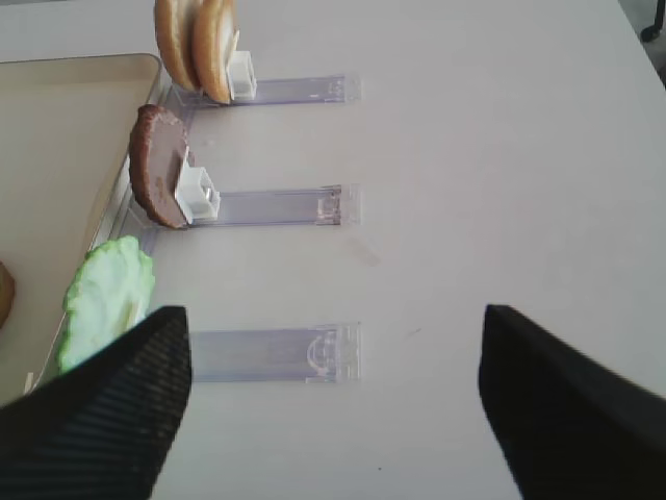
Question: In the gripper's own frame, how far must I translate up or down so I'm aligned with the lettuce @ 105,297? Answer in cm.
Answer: Down by 6.1cm.

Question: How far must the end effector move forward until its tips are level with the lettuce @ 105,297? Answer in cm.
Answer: 13.2cm.

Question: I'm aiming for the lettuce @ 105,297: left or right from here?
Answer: Left.

